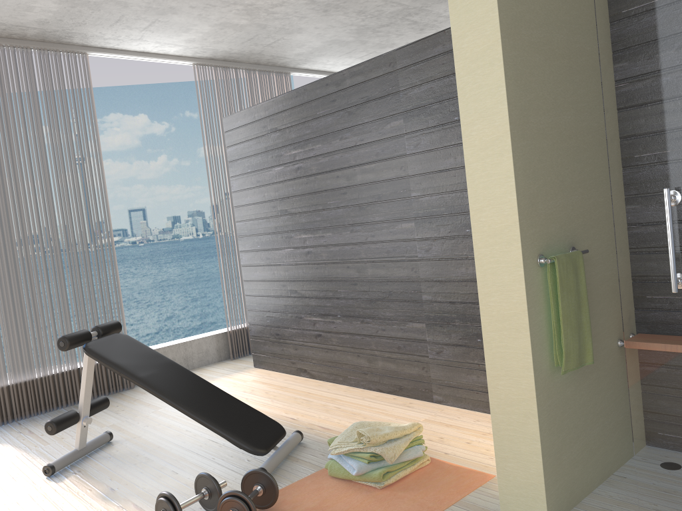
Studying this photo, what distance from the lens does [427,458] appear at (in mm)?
2743

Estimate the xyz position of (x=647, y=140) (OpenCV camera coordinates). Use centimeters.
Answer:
(90, -34, 173)

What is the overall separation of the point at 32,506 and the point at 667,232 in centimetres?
293

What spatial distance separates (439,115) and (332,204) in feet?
3.52

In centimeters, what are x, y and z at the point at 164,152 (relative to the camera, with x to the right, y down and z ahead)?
(-979, -575, 3281)

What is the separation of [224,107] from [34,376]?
9.22ft

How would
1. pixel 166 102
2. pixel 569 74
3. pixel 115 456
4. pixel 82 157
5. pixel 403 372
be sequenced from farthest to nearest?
pixel 166 102, pixel 82 157, pixel 403 372, pixel 115 456, pixel 569 74

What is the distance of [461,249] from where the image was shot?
332 centimetres

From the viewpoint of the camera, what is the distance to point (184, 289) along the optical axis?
109 feet

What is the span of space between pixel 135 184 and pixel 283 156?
30.3 m

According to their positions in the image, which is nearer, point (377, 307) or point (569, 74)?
point (569, 74)

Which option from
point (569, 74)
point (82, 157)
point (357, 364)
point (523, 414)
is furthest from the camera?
point (82, 157)

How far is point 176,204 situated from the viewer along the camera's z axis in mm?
33026

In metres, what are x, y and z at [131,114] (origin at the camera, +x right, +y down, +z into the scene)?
(-11.49, -7.72, 32.39)

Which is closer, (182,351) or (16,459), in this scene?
(16,459)

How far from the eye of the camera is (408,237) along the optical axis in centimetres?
360

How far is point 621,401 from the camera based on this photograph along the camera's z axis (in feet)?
8.32

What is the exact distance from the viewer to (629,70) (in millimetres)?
1738

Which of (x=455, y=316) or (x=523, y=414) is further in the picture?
(x=455, y=316)

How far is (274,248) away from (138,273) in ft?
98.7

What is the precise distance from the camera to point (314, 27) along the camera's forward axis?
15.9 ft

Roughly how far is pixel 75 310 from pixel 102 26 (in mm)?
2128

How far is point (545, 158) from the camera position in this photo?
217 cm
